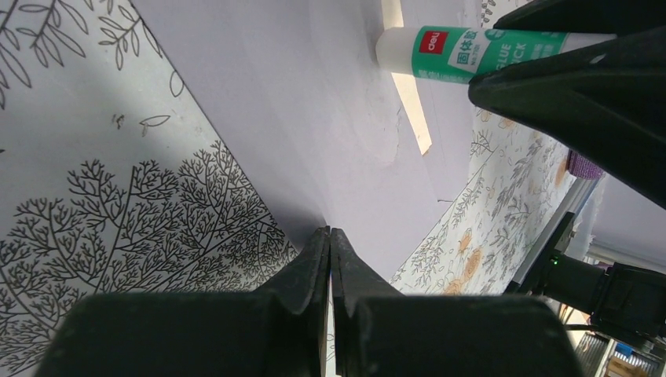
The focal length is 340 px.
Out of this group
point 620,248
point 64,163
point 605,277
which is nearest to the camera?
point 64,163

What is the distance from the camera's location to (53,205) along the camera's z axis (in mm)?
84

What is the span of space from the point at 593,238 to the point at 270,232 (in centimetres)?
83.7

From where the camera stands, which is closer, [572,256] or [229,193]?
[229,193]

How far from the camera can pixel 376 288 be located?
0.081m

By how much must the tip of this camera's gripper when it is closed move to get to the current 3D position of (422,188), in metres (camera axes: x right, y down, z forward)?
(0.054, -0.021, 0.052)

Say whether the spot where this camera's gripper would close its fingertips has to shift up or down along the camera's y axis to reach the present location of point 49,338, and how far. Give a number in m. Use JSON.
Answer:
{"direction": "down", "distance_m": 0.021}

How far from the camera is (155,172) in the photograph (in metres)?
0.098

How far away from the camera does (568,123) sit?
10.4 cm

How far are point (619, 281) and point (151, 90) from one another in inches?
20.18

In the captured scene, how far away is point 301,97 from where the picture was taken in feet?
0.411

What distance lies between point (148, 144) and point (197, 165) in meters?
0.016

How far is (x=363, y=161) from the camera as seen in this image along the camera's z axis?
6.23 inches

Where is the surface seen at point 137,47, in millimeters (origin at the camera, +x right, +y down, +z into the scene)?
(-51, -38, 87)

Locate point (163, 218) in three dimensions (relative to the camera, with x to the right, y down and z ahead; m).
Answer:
(-0.053, 0.008, 0.103)

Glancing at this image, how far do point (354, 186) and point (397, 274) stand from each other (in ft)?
0.260

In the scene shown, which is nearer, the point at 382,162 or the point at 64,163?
the point at 64,163

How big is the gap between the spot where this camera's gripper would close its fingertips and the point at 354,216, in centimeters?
2.1

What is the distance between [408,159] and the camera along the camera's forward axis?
18.3 centimetres

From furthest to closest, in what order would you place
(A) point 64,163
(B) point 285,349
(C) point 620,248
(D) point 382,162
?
1. (C) point 620,248
2. (D) point 382,162
3. (A) point 64,163
4. (B) point 285,349

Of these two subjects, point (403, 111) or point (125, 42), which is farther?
point (403, 111)

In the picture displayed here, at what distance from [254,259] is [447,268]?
0.579ft

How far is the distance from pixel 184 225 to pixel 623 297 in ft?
1.588

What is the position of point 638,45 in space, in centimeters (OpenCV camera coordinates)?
(6.8, -3.3, 7.5)

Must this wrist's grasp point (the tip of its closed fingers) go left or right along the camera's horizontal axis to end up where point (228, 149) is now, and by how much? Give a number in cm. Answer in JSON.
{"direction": "left", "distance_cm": 3.3}

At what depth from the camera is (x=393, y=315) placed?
0.032m

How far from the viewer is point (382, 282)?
0.084 metres
